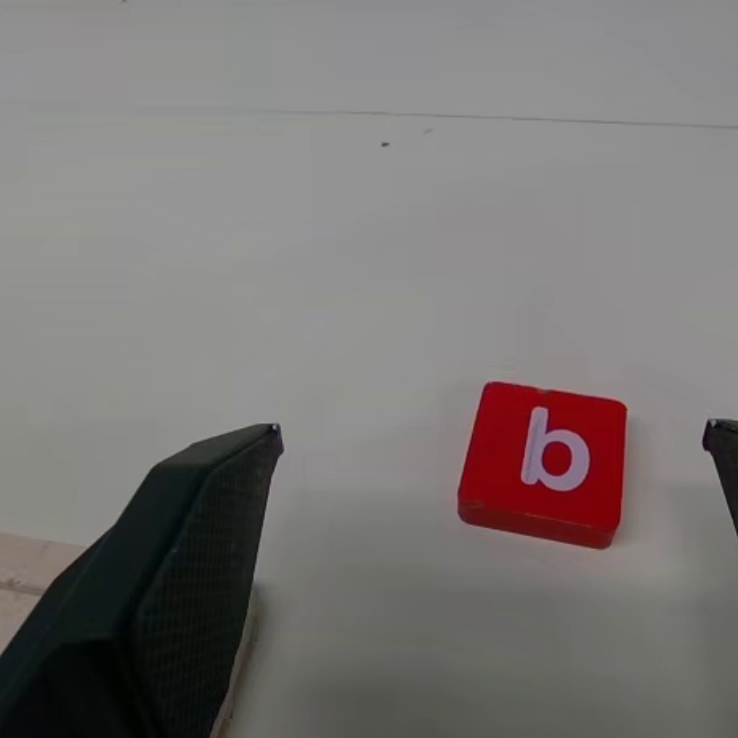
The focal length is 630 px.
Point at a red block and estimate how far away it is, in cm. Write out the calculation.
Position in the image: (543, 472)
Edge pixels: (468, 448), (623, 477)
Apparent size = sqrt((623 - 468)^2 + (477 - 448)^2) = 158 px
Actual size ≈ 3.1 cm
Depth = focal length * actual size / apparent size = 630 * 3.1 / 158 = 12.4 cm
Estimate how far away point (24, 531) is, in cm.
12.8
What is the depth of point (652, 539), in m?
0.125
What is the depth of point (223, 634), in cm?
7.7
